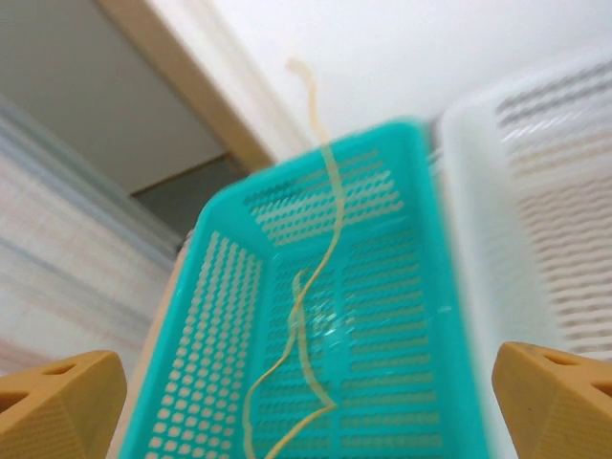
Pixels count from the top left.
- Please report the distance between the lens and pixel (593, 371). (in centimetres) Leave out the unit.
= 7.3
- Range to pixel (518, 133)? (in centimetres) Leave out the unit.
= 32.5
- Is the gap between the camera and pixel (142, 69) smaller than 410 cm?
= yes
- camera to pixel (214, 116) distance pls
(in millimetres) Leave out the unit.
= 533
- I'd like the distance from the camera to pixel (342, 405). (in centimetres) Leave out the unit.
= 31.9
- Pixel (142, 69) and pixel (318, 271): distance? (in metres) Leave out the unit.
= 1.859
